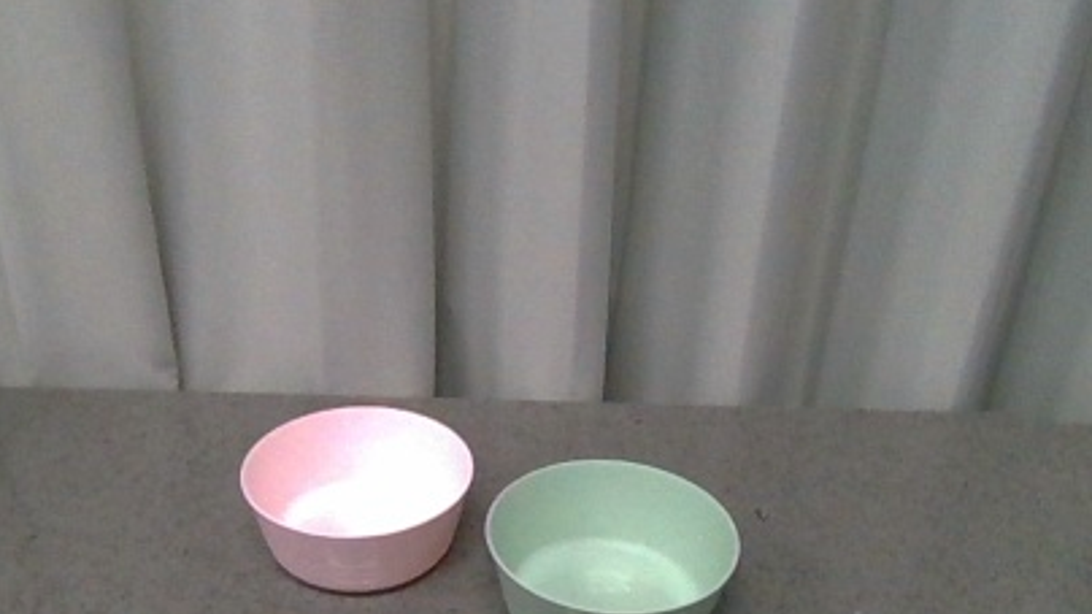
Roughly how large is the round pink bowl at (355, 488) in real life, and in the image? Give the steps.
True size ≈ 11.3 cm
Opposite edges: (247, 499), (463, 499)
Size in the image = 463 − 247 = 216 px
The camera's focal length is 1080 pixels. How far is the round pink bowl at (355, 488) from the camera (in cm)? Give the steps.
Distance from the camera = focal length × true size ÷ size in the image = 1080 × 11.3 ÷ 216 = 56.5 cm
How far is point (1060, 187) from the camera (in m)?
0.657
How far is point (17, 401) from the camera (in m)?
0.712
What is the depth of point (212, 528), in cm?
59.0
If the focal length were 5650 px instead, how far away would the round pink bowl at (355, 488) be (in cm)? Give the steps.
Distance from the camera = focal length × true size ÷ size in the image = 5650 × 11.3 ÷ 216 = 295.6 cm
